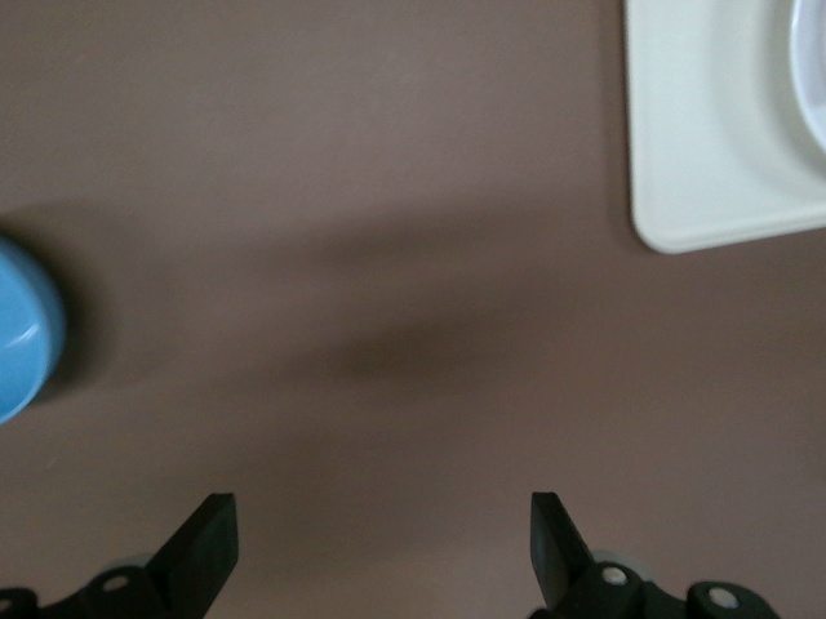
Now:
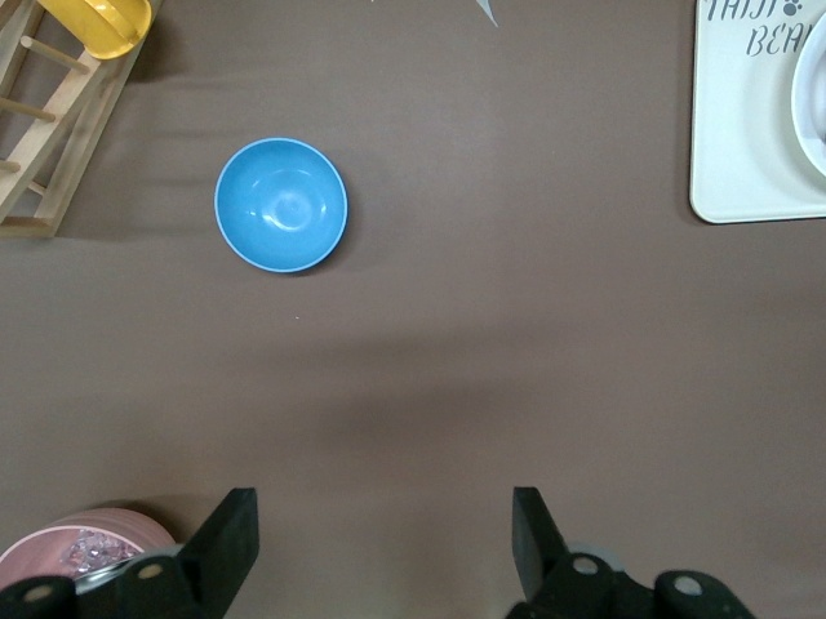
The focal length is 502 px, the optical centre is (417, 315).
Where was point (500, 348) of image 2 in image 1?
[368, 467]
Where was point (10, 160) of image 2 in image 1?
out of view
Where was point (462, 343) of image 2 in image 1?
[311, 468]
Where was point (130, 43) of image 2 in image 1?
out of view
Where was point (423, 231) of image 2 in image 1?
[217, 319]
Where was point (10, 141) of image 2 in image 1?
out of view
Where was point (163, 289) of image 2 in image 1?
out of view
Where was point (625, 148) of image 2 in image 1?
[522, 149]
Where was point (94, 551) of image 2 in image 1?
out of view
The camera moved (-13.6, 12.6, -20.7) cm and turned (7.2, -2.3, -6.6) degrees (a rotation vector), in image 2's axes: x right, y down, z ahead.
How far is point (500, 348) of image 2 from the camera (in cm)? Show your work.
In image 1: (368, 467)
Lens distortion: small
With the camera's turn undone = (368, 467) rotated by (-7.2, 2.3, 6.6) degrees = (365, 532)
Parallax in y = 532 − 348 = 184 px
Pixels from centre = 532 − 315 = 217 px
Depth = (focal length × move down − pixels from centre × move ahead) ÷ parallax = (502 × 12.6 − 217 × (-20.7)) ÷ 184 = (6325.2 − (-4491.9)) ÷ 184 = 10817.1 ÷ 184 = 58.8 cm
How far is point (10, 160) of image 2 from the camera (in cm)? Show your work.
In image 1: out of view, so can't triangulate
Depth ≈ 46.8 cm
